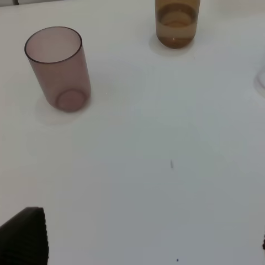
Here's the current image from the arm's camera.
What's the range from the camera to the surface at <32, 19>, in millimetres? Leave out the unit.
585

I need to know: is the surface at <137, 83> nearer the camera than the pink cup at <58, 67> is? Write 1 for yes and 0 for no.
0

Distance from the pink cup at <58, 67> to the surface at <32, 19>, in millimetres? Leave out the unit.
261

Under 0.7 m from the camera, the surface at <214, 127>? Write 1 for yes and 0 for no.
1

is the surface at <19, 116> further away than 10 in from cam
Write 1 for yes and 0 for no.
1

